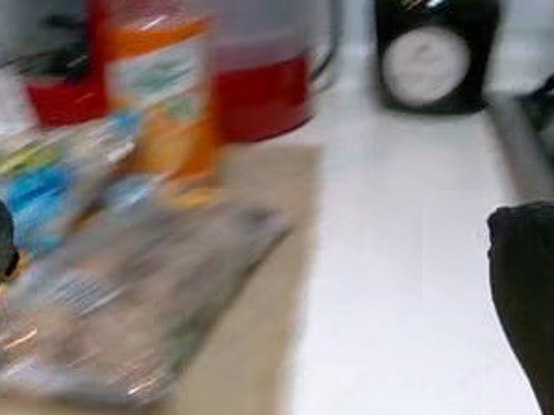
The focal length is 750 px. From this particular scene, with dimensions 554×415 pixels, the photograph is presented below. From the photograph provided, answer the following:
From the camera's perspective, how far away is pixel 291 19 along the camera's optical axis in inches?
20.60

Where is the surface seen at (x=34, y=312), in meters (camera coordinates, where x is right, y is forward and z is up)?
(-0.075, 0.224, -0.032)

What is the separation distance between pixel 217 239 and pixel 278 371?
72mm

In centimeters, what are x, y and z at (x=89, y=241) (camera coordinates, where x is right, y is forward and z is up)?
(-6.7, 26.1, -1.2)

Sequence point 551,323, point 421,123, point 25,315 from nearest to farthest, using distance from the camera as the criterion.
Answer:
point 551,323, point 25,315, point 421,123

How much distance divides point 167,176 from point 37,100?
20.0cm

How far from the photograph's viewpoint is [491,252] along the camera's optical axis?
0.353 feet

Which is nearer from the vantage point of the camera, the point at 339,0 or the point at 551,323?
the point at 551,323

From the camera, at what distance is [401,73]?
22.50 inches

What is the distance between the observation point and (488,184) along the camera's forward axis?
0.417 meters

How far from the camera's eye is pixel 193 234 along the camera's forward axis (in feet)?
0.939

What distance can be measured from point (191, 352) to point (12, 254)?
136 mm

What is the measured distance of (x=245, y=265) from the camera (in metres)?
0.288

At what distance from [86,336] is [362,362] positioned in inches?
3.45

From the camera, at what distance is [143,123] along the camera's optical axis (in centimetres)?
34.8

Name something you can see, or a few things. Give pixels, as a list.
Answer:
- clear bottle (154, 13)

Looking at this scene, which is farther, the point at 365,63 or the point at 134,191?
the point at 365,63

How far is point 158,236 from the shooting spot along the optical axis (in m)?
0.276
